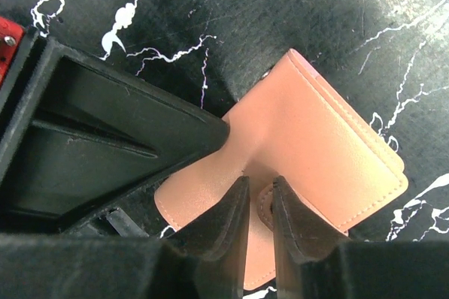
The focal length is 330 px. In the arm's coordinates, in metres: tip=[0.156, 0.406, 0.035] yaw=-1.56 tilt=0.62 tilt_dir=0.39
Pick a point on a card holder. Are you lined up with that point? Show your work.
Card holder: pixel (301, 137)
Spot straight below the gripper: (260, 181)
Offset right in the image ~ 0.018 m
Offset up in the image ~ 0.023 m
Image right, in the arm's axes = (cos(yaw), sin(yaw)) = (cos(-1.56), sin(-1.56)) = (0.011, -1.000)
Image up, in the arm's axes = (-sin(yaw), cos(yaw)) = (1.000, 0.011)
Move = offset right * image right + offset up * image up = 0.018 * (0.011, -1.000) + 0.023 * (1.000, 0.011) = (0.023, -0.018) m
Goal = tip + move = (0.156, 0.406) + (0.023, -0.018) = (0.179, 0.388) m
Distance to move = sqrt(0.023**2 + (-0.018)**2) = 0.029 m
Lined up (within 0.02 m)? 0.029 >= 0.02, so no
